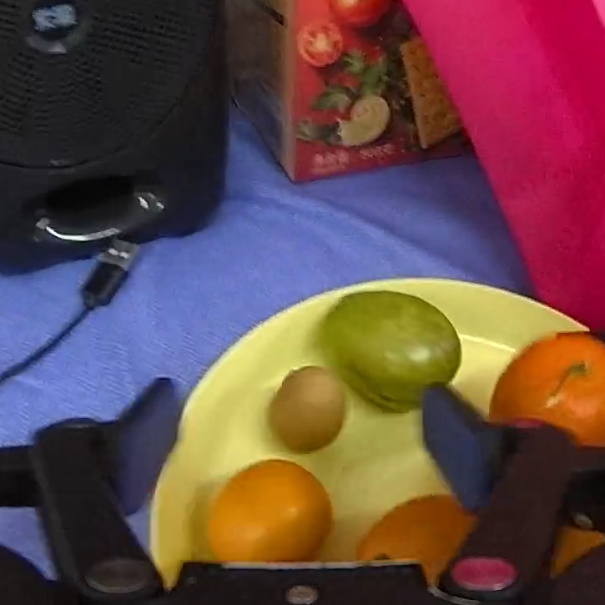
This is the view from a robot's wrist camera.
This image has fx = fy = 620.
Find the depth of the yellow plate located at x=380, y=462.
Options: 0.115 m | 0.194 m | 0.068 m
0.194 m
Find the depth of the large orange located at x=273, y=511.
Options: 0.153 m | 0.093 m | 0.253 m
0.153 m
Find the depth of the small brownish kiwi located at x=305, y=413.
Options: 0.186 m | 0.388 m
0.186 m
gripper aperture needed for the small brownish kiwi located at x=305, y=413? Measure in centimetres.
2.3 cm
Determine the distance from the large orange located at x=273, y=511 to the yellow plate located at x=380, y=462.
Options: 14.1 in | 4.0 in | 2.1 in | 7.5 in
2.1 in
